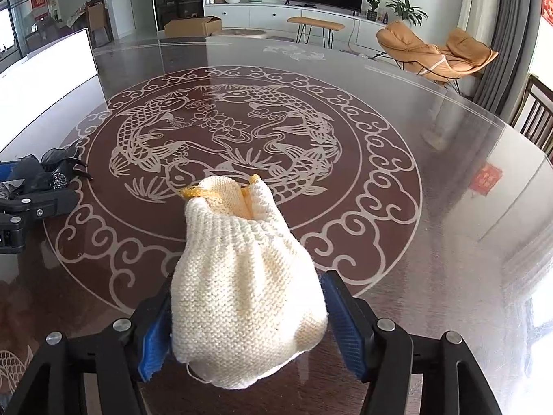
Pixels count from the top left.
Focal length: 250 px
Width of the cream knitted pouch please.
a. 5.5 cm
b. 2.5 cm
a.
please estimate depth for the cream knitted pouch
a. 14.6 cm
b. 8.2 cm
b.
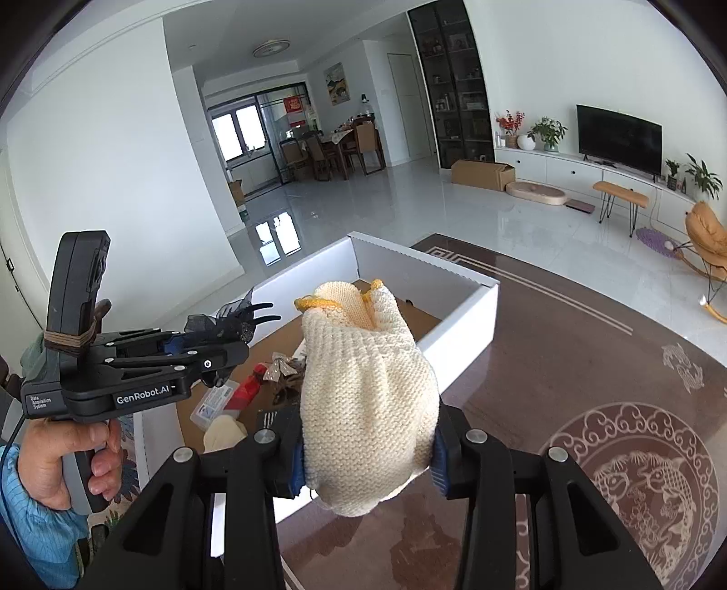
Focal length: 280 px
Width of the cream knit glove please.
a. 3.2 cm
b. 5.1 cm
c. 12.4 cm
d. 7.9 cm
b.
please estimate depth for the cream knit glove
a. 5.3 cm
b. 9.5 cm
b.
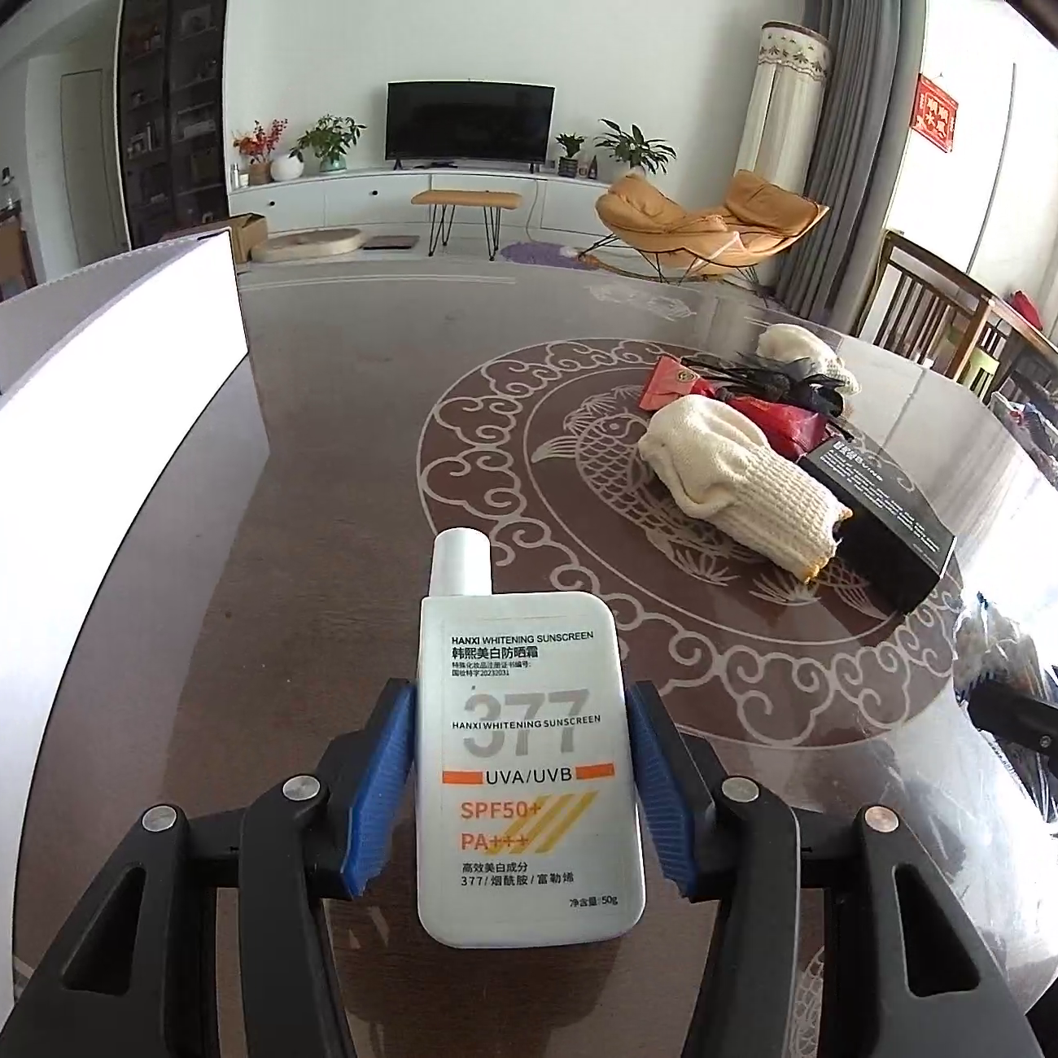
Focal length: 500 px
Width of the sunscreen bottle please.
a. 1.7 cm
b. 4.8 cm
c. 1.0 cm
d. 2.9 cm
b.
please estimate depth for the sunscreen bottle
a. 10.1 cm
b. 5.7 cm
a.
